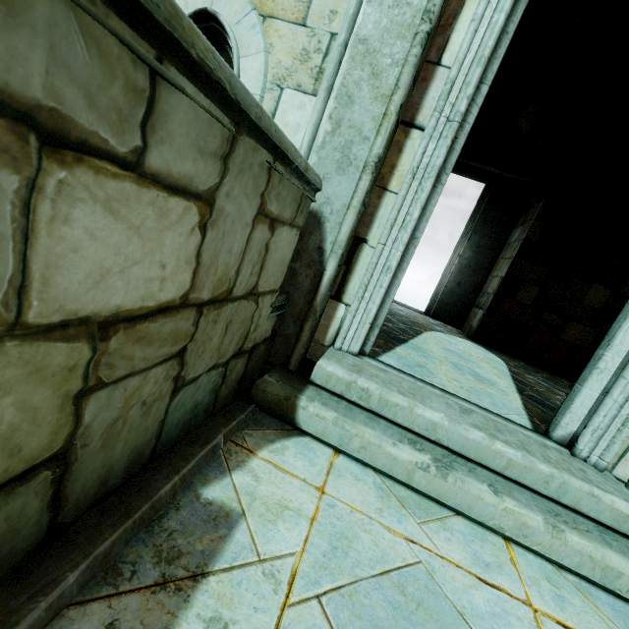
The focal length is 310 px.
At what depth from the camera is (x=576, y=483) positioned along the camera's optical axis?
1.99 metres

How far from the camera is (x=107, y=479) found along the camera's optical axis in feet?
3.77

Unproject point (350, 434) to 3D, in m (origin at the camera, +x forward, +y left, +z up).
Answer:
(1.99, -0.23, -0.76)

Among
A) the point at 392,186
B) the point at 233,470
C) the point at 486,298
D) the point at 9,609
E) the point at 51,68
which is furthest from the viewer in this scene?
the point at 486,298

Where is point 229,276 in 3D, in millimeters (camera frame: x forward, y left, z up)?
(1365, 369, 164)

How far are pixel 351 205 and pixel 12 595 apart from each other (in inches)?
89.7

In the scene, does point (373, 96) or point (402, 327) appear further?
point (402, 327)

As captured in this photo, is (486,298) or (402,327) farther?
(486,298)

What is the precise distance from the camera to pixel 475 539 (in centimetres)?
181

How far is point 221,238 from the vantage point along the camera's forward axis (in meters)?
1.20

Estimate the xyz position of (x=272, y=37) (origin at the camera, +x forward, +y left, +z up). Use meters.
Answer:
(2.53, 0.34, 2.22)

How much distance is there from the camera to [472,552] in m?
1.70

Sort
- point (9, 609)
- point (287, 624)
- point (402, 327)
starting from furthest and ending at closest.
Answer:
point (402, 327) → point (287, 624) → point (9, 609)

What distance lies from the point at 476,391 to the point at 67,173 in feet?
12.4

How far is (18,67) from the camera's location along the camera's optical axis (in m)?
0.48

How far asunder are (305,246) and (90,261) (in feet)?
5.58

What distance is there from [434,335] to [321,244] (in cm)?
454

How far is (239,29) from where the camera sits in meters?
2.56

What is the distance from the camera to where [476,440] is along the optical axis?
210 cm

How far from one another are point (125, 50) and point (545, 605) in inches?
104

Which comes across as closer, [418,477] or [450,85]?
[418,477]

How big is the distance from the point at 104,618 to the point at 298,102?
10.2 ft

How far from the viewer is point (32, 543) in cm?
93
